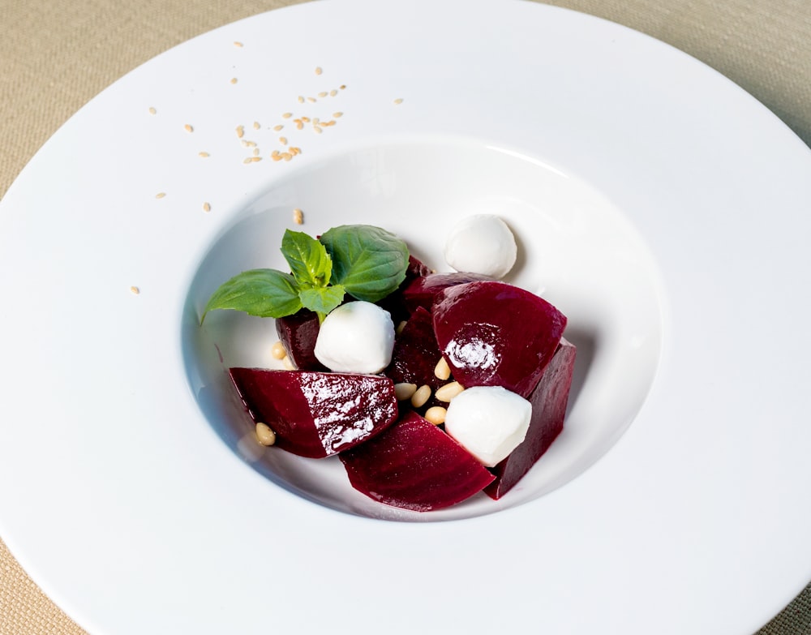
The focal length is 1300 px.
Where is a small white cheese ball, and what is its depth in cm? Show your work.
Pixel: (488, 422)
Edges: (445, 417), (529, 426)
Size in pixels = √((529 - 445)² + (426 - 417)²) = 84 px
Physical size ≈ 2.1 cm
Depth = focal length · physical size / size in pixels = 1300 · 2.1 / 84 = 32.5 cm
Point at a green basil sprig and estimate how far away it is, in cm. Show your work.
Pixel: (319, 273)
Edges: (205, 306), (406, 249)
Size in pixels = √((406 - 205)² + (306 - 249)²) = 209 px
Physical size ≈ 5.6 cm
Depth = focal length · physical size / size in pixels = 1300 · 5.6 / 209 = 34.8 cm
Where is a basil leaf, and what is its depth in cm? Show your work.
Pixel: (257, 294)
Edges: (208, 299), (298, 292)
Size in pixels = √((298 - 208)² + (299 - 292)²) = 90 px
Physical size ≈ 2.4 cm
Depth = focal length · physical size / size in pixels = 1300 · 2.4 / 90 = 34.7 cm
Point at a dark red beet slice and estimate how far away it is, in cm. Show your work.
Pixel: (318, 407)
Edges: (240, 396), (396, 417)
Size in pixels = √((396 - 240)² + (417 - 396)²) = 157 px
Physical size ≈ 4.1 cm
Depth = focal length · physical size / size in pixels = 1300 · 4.1 / 157 = 33.9 cm
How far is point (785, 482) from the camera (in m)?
0.311
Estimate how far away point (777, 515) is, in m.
0.307
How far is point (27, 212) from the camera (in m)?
0.364
